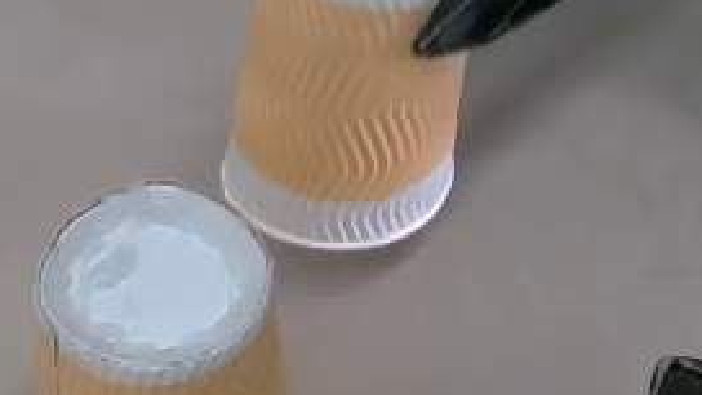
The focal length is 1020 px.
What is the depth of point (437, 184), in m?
0.316
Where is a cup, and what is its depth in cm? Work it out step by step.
Location: (341, 138)
Edges: (249, 42), (459, 83)
Apparent span = √((459 − 249)² + (83 − 42)²) = 214 px
Actual span ≈ 6.0 cm
Depth = focal length × actual span ÷ apparent span = 1020 × 6.0 ÷ 214 = 28.6 cm
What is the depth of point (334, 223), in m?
0.311
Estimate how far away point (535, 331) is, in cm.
31.4
